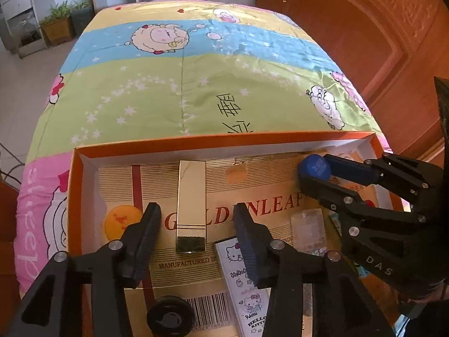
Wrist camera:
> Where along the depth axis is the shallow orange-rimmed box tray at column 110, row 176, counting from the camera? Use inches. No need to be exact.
About 5 in.
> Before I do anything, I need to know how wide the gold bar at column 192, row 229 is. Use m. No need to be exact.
About 0.02 m.
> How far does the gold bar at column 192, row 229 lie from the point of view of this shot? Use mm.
About 111 mm.
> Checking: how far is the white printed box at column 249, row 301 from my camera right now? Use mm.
About 94 mm.
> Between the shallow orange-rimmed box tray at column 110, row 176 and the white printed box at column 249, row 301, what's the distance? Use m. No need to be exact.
About 0.13 m.
